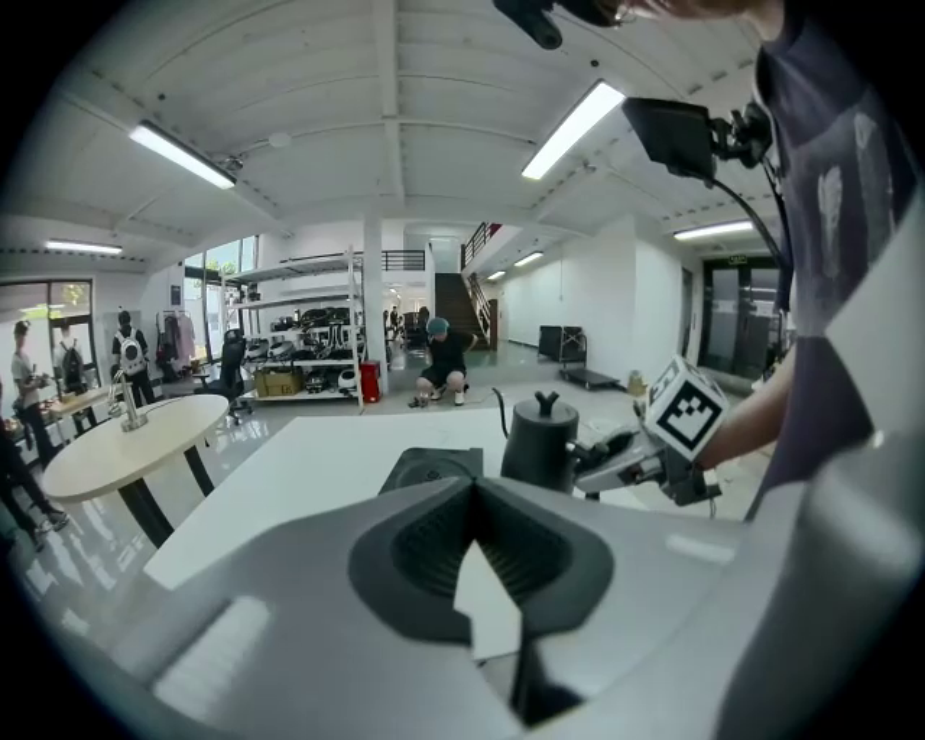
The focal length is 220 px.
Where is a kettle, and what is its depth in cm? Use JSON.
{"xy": [541, 442], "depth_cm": 27.6}
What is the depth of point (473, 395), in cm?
292.7
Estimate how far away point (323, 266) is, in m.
2.358
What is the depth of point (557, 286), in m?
4.401
